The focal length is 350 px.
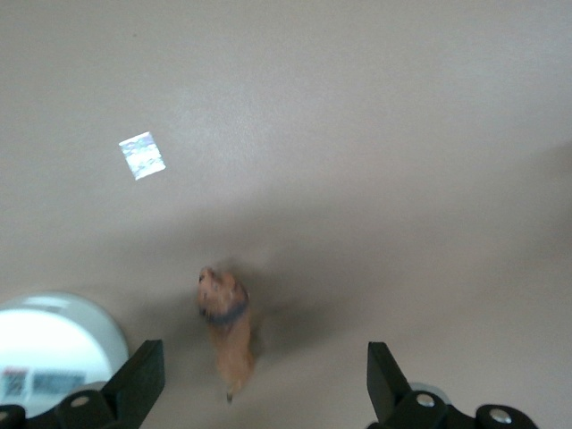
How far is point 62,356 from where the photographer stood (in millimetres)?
236

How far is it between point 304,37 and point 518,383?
37.7cm

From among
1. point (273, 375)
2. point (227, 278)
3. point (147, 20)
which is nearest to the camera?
point (227, 278)

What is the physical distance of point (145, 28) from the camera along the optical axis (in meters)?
0.251

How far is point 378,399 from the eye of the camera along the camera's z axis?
131 mm

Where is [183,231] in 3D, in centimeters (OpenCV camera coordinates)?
(-8.2, 1.0, 27.1)

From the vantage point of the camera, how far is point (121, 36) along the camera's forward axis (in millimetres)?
249

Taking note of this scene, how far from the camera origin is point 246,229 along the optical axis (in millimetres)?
279

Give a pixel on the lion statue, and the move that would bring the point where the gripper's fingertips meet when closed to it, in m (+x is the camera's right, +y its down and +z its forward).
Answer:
(228,326), offset (-0.029, 0.008, 0.062)

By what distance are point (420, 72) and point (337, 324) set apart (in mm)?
225

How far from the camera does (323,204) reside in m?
0.287

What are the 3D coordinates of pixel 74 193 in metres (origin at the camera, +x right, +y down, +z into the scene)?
(-0.159, -0.019, 0.255)

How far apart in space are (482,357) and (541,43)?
29.0cm

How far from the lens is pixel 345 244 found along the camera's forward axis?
293mm

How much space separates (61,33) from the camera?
0.796 feet

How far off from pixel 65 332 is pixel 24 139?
0.140 m

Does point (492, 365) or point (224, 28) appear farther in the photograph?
point (492, 365)

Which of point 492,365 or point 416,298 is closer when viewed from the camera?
point 416,298
